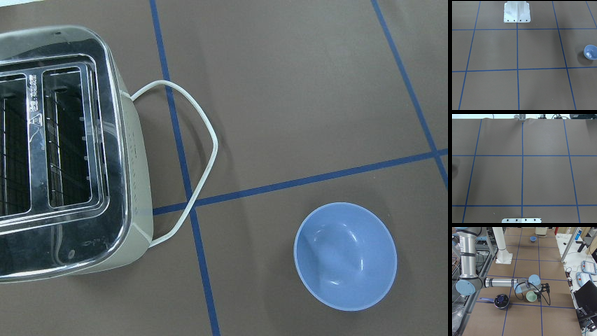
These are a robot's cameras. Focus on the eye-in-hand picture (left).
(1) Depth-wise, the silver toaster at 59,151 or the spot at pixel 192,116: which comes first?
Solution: The silver toaster at 59,151.
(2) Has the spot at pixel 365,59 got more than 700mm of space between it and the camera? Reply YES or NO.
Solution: NO.
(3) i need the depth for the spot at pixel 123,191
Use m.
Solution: 0.304m.
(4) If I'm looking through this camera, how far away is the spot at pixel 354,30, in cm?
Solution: 57.7cm.
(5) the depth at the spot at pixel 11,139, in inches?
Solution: 14.7in.
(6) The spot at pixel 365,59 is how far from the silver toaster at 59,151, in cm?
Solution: 50.4cm.
